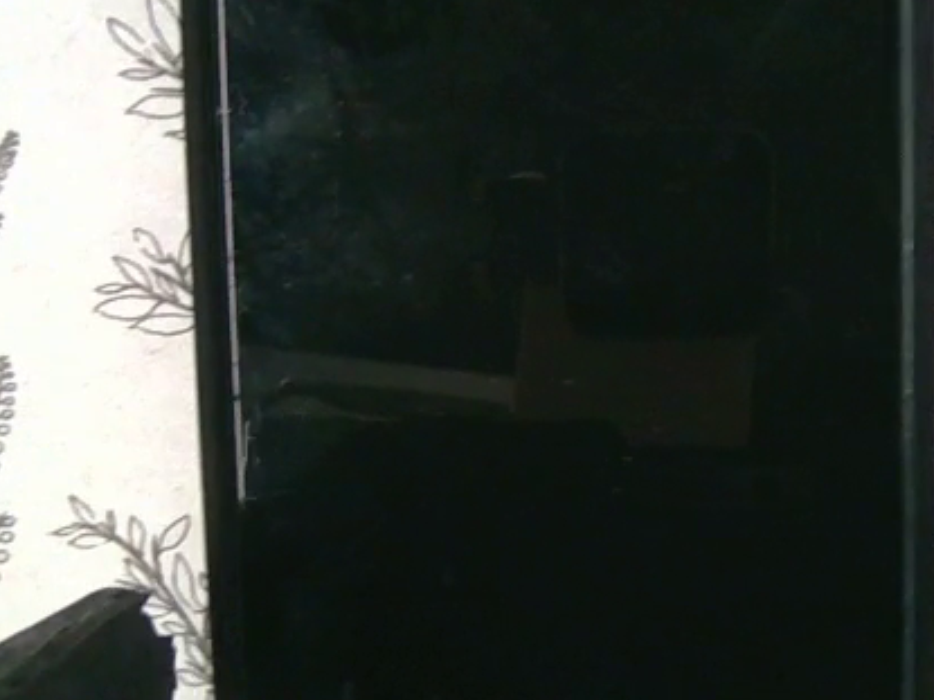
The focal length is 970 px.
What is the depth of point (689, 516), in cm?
10.8
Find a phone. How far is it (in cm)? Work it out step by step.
Position in the image: (550, 156)
Endpoints: (199, 291), (908, 276)
Size in the image = √((908 − 199)² + (291 − 276)²) = 709 px
Real size ≈ 7.9 cm
Distance = focal length × real size ÷ size in the image = 970 × 7.9 ÷ 709 = 10.8 cm
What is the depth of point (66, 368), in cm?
11.0
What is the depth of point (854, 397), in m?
0.108
